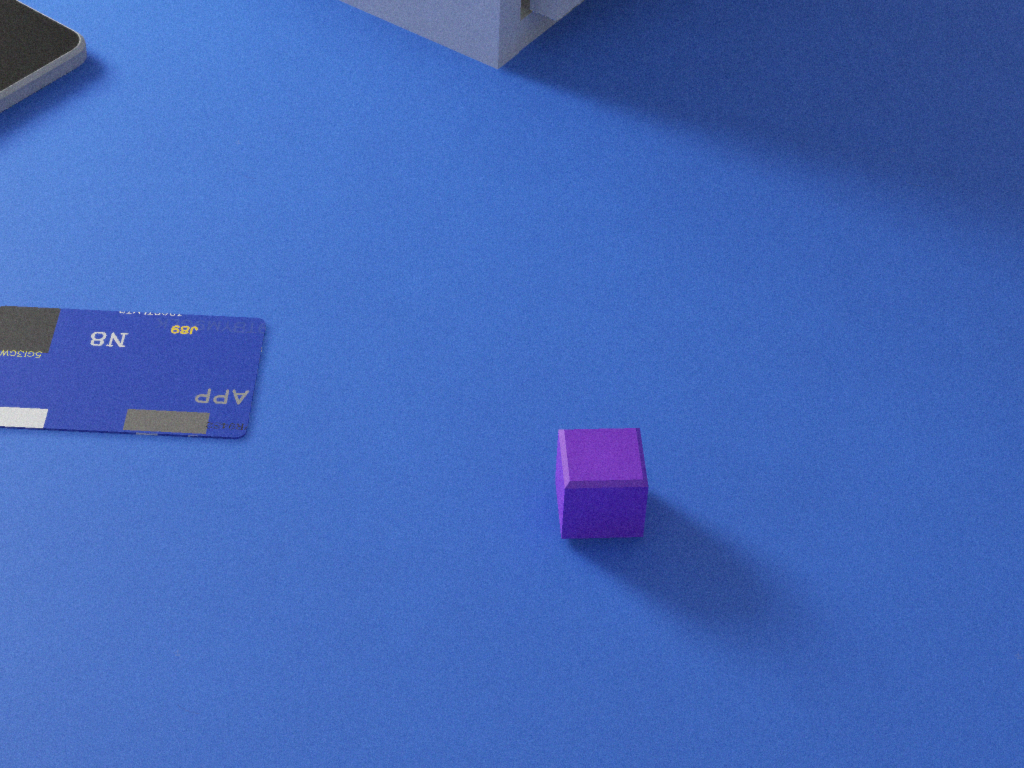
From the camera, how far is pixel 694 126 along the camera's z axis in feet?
2.509

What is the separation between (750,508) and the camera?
0.629 meters

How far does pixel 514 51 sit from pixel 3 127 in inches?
7.30

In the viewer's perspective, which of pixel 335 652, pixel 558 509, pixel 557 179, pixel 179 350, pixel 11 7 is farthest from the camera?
pixel 11 7

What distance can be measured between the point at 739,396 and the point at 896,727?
0.428 ft

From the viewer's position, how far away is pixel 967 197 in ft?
2.427

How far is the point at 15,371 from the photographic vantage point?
0.660 metres

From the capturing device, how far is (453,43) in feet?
2.601

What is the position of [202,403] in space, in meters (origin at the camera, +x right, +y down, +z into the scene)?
(-0.094, 0.006, 0.653)

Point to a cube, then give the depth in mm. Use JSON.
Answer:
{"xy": [601, 483], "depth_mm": 602}

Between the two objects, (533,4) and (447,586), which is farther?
(533,4)

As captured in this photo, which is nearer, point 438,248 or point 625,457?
point 625,457

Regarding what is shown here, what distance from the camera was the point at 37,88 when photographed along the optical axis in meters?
0.765

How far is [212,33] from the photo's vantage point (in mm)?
798

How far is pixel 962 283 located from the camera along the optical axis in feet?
2.317

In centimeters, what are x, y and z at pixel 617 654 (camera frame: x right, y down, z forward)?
(2.9, 7.4, 58.7)

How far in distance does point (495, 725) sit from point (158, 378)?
16.6cm

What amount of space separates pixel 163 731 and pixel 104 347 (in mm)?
152
